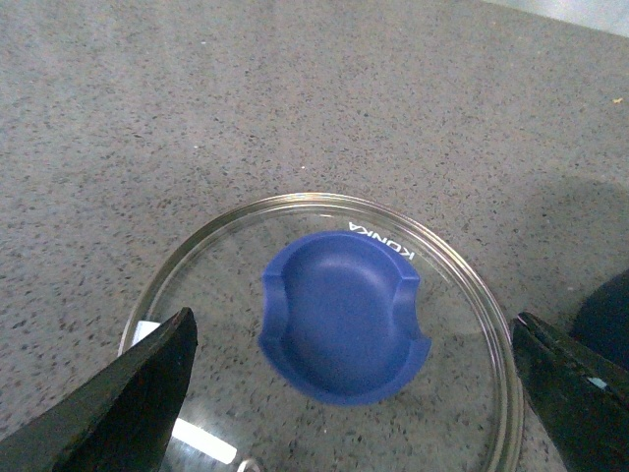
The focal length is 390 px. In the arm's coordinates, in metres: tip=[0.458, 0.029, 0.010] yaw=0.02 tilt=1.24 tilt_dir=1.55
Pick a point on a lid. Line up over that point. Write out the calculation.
Lid: pixel (453, 418)
Spot straight below the gripper: (329, 365)
Error right in the image ≈ 0.059 m
Error up in the image ≈ -0.001 m
Image right, in the arm's axes = (cos(yaw), sin(yaw)) = (cos(0.02), sin(0.02)) = (1.000, 0.020)
Image up, in the arm's axes = (-sin(yaw), cos(yaw)) = (-0.020, 1.000)
Move = error right · image right + error up · image up = 0.059 · (1.000, 0.020) + (-0.001) · (-0.020, 1.000) = (0.059, 0.000) m
New position = tip + move = (0.458, 0.029) + (0.059, 0.000) = (0.517, 0.029) m
Length of the move = √(0.059² + 0.000²) = 0.059 m
Already lined up (within 0.02 m)? 0.059 ≥ 0.02, so no
